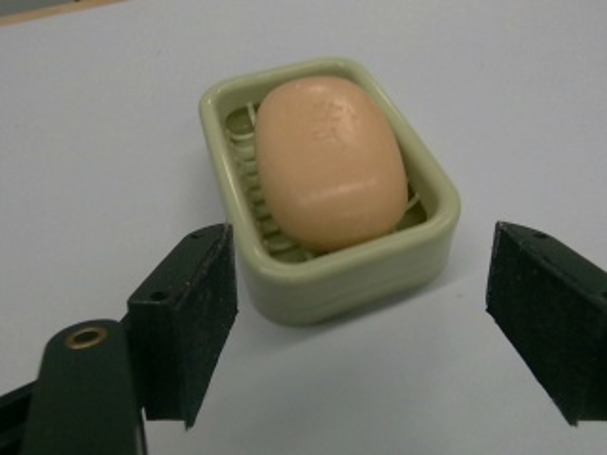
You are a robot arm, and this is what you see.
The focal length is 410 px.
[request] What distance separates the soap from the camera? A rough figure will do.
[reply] 6 inches
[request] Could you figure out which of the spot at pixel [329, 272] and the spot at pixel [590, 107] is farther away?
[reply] the spot at pixel [590, 107]
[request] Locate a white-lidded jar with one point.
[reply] not in frame
